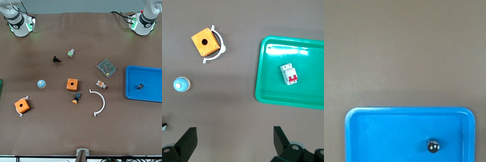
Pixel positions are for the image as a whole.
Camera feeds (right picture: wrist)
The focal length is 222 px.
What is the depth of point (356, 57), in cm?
58.6
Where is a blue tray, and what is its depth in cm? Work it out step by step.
Location: (363, 123)
Edges: (345, 157), (474, 157)
Size in pixels = 474 − 345 = 129 px
Physical size ≈ 33.5 cm
Depth = focal length × physical size ÷ size in pixels = 222 × 33.5 ÷ 129 = 57.7 cm
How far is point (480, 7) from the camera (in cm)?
57.8
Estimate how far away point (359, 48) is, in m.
0.585
